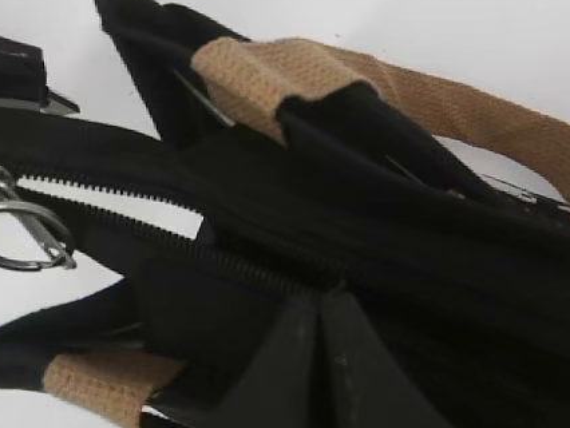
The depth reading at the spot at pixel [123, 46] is 7.0 inches.
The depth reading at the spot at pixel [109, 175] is 6.3 inches.
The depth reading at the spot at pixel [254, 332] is 6.2 inches.
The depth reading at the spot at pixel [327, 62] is 7.6 inches.
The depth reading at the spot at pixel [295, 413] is 3.2 inches.
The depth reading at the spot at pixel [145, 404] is 6.0 inches.
